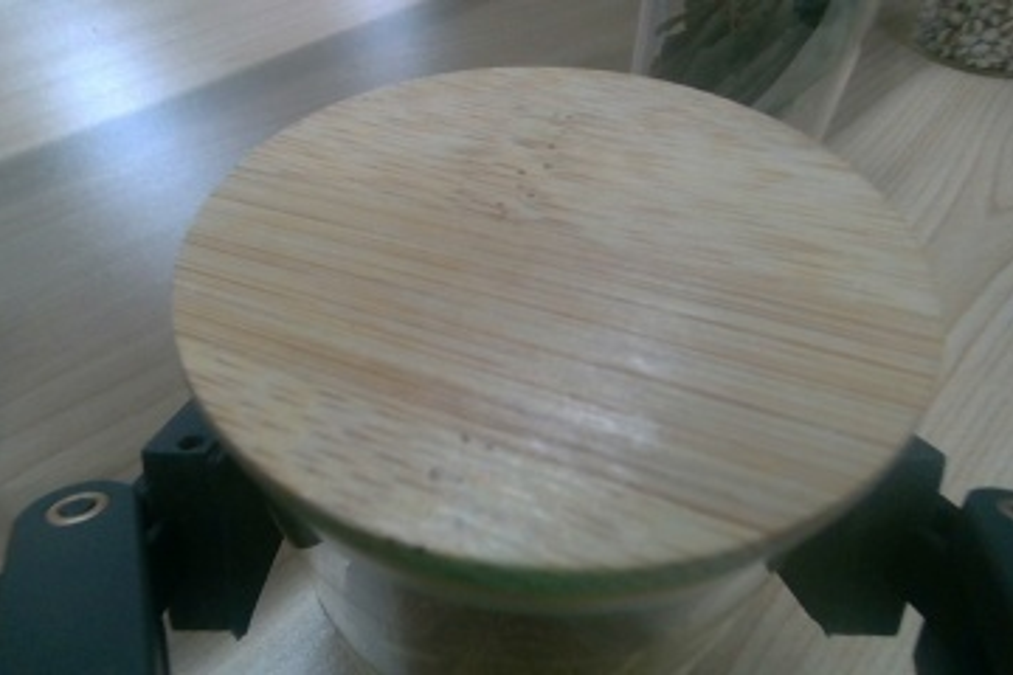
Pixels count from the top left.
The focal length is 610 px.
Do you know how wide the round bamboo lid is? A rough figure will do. 6 cm.
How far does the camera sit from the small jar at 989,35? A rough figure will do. 24 cm.
